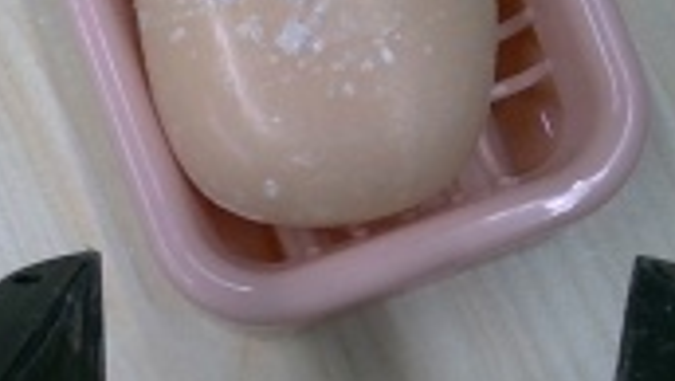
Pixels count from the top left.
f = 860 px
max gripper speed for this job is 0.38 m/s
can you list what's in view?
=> pink dish, peach soap-like bar, light wood-look surface, dark gripper fingers
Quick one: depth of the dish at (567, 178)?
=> Approx. 14 cm
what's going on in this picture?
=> a smooth, pale peach bar that looks like soap, with white flecks on it, sits in a pink slatted dish on a light wood-look surface, with dark gripper fingers at the lower corners.
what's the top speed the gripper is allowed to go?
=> the gripper can go up to 0.38 m/s.
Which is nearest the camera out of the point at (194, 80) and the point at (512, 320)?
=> The point at (194, 80)
